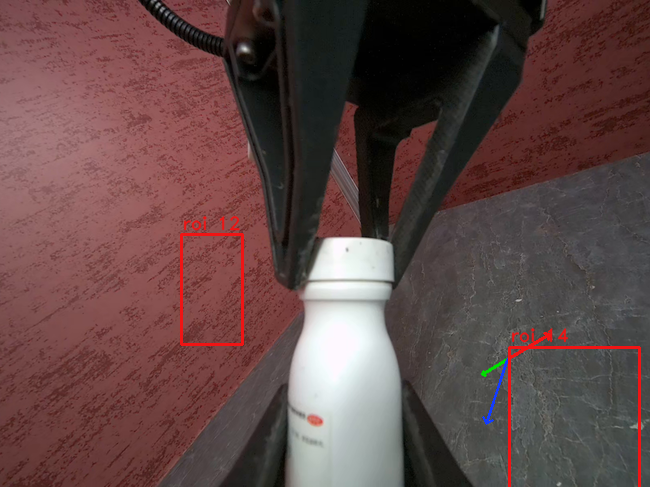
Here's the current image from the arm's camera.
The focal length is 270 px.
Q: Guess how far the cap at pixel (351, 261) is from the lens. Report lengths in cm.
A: ~7.6 cm
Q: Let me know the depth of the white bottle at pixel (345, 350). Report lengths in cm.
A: ~7.4 cm
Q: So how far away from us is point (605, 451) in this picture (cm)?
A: ~16.5 cm
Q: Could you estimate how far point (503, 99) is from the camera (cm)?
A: ~7.8 cm
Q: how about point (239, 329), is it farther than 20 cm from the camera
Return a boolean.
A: True
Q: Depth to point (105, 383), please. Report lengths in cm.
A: ~43.8 cm
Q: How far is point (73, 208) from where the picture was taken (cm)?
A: ~44.3 cm
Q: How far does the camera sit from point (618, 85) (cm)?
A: ~37.8 cm
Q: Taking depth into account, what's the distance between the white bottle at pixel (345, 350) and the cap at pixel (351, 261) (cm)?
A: ~2.3 cm
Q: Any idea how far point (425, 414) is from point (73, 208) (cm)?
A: ~55.7 cm
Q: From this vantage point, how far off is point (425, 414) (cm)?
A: ~7.6 cm
